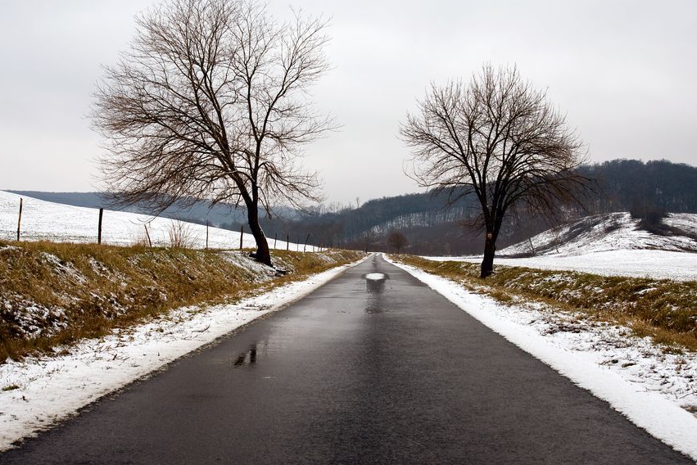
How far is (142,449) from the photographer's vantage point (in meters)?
3.36

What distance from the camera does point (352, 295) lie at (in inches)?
615

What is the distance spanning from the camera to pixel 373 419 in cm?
407

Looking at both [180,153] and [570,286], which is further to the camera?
[180,153]

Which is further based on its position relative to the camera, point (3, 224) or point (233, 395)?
point (3, 224)

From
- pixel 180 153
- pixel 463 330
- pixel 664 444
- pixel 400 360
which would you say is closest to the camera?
pixel 664 444

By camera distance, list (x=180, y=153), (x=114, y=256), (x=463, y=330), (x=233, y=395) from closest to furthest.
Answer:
(x=233, y=395) < (x=463, y=330) < (x=114, y=256) < (x=180, y=153)

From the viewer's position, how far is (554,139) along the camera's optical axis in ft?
75.5

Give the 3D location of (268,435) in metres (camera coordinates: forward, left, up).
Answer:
(3.66, 0.62, -1.58)

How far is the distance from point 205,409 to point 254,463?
4.31 ft

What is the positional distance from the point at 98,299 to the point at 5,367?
3.76 metres

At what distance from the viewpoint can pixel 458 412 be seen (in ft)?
14.1

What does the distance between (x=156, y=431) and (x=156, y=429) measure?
6 cm

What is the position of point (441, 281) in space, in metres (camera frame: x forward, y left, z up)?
(23.61, -4.62, -2.42)

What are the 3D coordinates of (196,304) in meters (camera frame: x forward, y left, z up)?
(11.64, 3.78, -1.78)

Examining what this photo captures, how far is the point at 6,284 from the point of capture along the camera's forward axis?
745cm

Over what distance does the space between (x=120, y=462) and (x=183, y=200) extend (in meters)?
17.5

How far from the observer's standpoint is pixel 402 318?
409 inches

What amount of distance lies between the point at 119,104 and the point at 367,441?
17.8m

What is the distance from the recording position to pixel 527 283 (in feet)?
59.6

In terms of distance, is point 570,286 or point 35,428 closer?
point 35,428

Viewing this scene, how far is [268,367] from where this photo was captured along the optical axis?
19.4ft

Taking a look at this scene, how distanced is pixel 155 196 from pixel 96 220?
38520 mm
